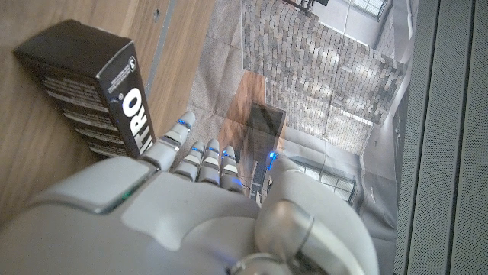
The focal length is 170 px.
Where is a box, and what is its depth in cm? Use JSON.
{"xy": [87, 84], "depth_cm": 9.7}
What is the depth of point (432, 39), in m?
1.309
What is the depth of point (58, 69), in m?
0.093
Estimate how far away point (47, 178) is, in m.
0.123
